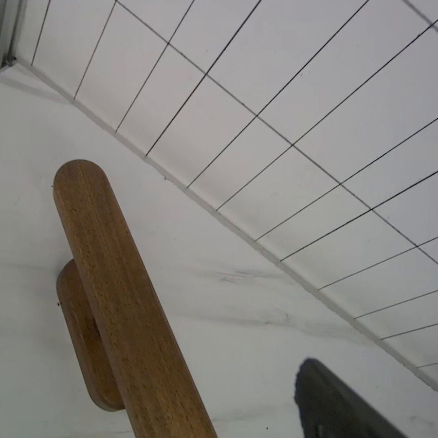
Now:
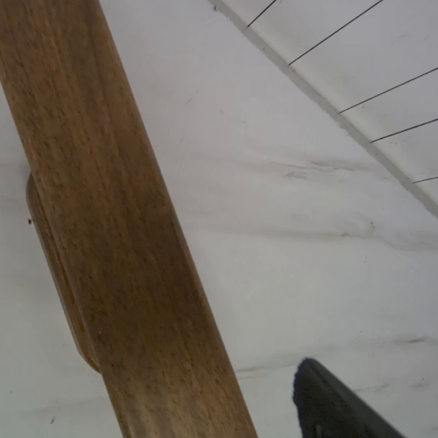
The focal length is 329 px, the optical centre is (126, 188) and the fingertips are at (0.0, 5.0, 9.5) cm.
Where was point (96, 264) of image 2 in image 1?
[112, 304]
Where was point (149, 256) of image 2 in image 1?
[138, 300]
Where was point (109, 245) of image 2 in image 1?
[118, 294]
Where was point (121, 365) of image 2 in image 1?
[134, 378]
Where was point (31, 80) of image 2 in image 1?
[79, 216]
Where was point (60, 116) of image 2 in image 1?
[93, 232]
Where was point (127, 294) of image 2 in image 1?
[128, 320]
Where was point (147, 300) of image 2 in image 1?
[139, 322]
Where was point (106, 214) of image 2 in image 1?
[116, 279]
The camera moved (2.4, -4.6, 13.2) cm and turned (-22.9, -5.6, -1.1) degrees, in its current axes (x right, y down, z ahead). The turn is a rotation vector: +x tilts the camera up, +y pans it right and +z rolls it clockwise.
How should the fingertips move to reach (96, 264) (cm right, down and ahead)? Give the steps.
Same point in image 1: (112, 304)
Lens distortion: small, but non-square pixels can throw off triangulation
Depth ≈ 12.5 cm
Right of the camera ≈ -1.2 cm
Down from the camera ≈ 2.7 cm
From the fingertips = (right, down, depth) − fingertips = (-1.2, 2.7, 12.5) − (0.0, 5.0, 9.5) = (-1.2, -2.3, 3.0) cm
Would closing now pinch that exact spot? no
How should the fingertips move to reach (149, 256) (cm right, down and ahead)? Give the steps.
Same point in image 1: (138, 300)
Lens distortion: small, but non-square pixels can throw off triangulation
Depth ≈ 13.0 cm
Right of the camera ≈ 0.9 cm
Down from the camera ≈ 2.5 cm
From the fingertips = (right, down, depth) − fingertips = (0.9, 2.5, 13.0) − (0.0, 5.0, 9.5) = (0.9, -2.5, 3.5) cm
Would closing now pinch that exact spot? no
